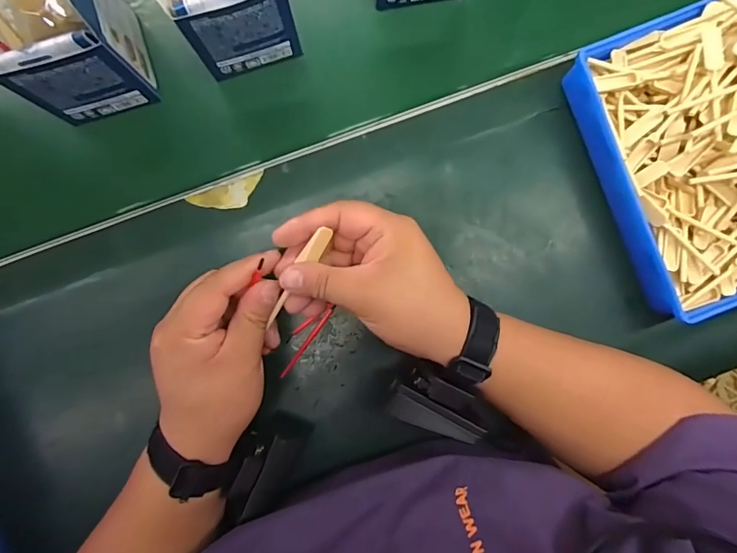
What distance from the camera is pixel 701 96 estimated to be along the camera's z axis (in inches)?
13.44

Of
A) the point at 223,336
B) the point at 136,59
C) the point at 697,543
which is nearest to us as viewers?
the point at 697,543

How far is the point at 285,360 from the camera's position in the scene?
0.38 m

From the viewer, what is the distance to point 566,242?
1.281 feet

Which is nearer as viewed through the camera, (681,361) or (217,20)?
(217,20)

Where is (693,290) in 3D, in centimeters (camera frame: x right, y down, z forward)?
(26.0, 1.1, 35.6)

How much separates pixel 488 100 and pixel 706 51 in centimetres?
16.1

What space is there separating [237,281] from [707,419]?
0.32 m

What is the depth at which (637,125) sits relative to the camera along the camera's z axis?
0.36 meters

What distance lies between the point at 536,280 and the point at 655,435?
146mm

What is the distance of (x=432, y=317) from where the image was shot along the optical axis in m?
0.29

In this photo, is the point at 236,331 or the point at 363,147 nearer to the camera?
the point at 236,331

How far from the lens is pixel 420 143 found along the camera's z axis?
1.255 ft

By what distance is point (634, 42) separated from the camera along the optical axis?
0.36 m

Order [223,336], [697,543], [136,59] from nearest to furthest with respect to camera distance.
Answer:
[697,543] < [223,336] < [136,59]

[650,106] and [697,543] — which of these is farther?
[650,106]

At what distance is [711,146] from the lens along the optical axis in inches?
13.60

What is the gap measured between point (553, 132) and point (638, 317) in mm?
178

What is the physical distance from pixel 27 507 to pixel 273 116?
40.5 cm

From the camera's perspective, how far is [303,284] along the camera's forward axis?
0.944 ft

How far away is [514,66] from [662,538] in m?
0.36

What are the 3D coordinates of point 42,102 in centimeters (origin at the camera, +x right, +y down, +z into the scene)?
(-25.1, -13.4, 34.3)

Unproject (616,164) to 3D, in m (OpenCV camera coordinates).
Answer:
(0.198, -0.089, 0.354)
